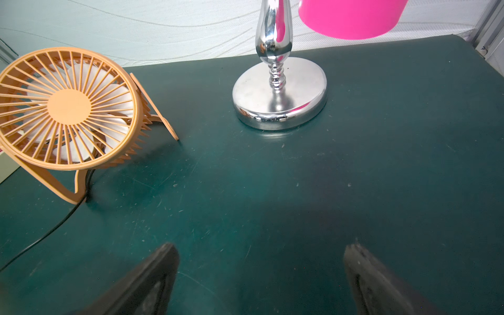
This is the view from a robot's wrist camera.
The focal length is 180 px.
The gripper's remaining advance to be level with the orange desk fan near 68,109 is 132 mm.
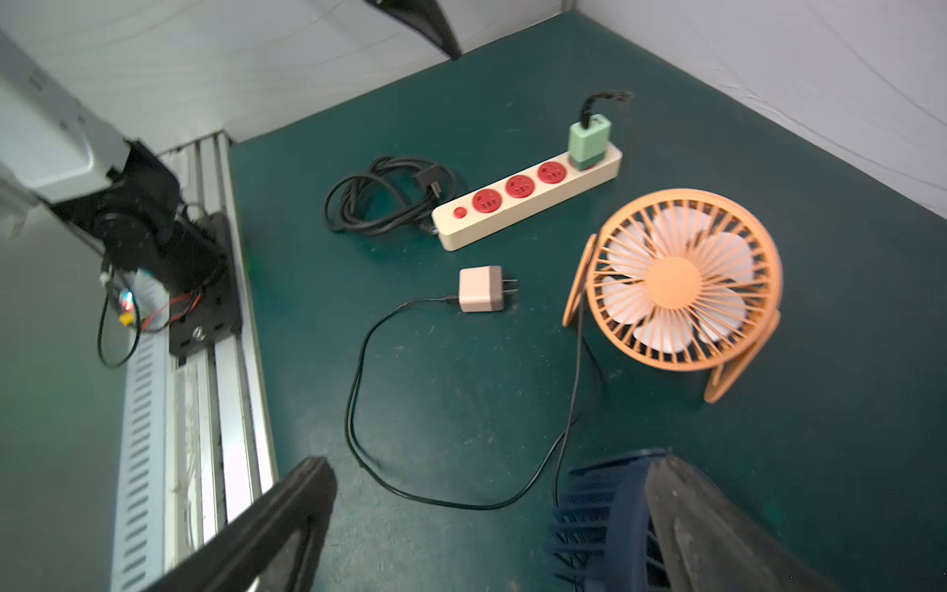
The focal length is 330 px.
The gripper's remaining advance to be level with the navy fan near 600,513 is 50 mm.
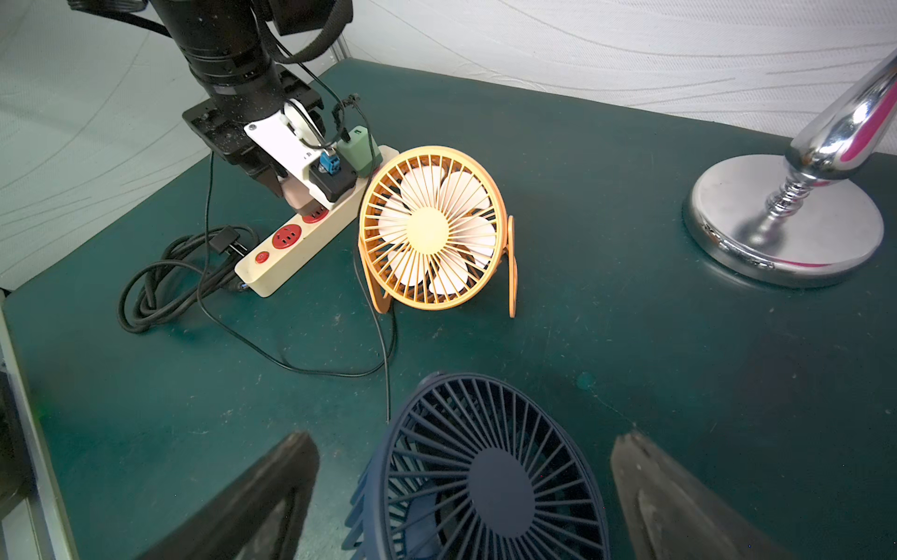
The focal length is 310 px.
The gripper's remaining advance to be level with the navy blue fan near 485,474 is 39 mm.
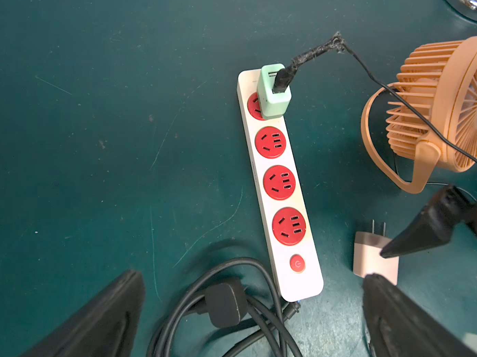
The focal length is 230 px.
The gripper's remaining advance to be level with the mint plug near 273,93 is 169 mm.
